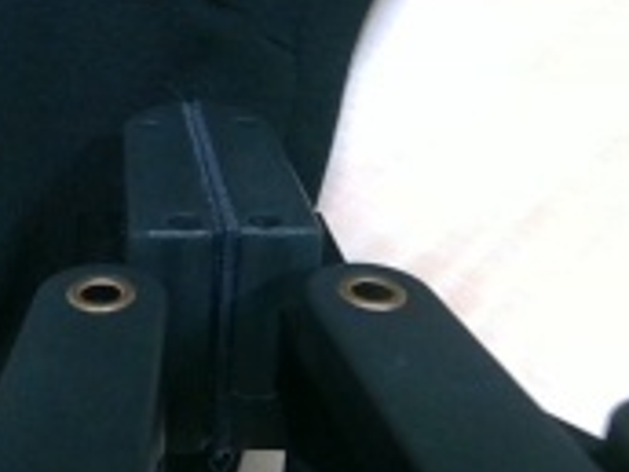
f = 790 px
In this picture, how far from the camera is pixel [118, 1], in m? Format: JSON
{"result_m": 0.104}
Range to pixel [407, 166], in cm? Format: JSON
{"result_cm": 12.3}
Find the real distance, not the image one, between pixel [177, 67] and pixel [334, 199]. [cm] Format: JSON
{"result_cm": 3.0}
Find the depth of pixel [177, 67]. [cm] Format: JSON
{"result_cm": 10.5}
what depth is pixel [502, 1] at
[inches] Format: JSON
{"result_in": 5.3}
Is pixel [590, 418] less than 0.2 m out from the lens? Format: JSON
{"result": true}
